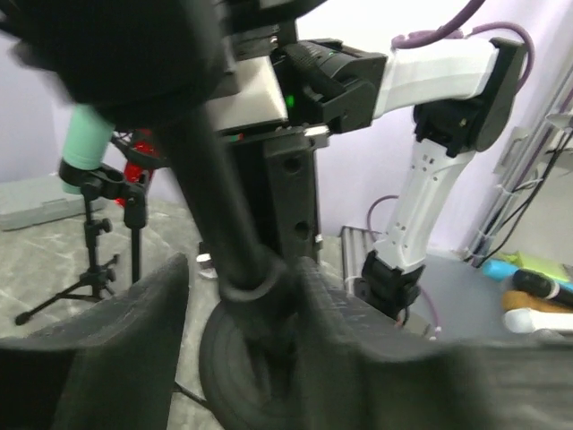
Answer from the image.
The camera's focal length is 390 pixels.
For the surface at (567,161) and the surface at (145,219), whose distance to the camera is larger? the surface at (567,161)
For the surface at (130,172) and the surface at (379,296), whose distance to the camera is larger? the surface at (379,296)
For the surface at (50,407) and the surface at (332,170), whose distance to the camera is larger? the surface at (332,170)
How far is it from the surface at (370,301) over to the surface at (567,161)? 48.6 centimetres
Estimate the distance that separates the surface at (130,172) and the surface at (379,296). 42.1 centimetres
